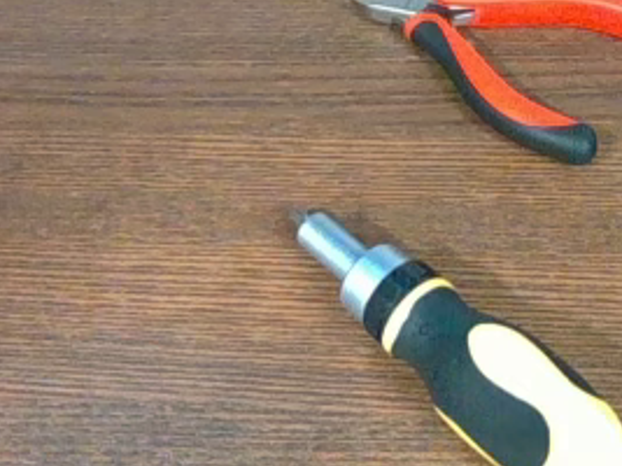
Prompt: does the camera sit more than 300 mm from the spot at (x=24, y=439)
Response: No

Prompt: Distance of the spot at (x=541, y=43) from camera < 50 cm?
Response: Yes

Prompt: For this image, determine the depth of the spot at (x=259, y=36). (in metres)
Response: 0.291 m

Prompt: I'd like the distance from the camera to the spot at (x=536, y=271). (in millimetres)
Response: 218 mm

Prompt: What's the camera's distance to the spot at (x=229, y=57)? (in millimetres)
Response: 286 mm

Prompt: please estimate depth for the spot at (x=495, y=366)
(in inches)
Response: 6.7 in

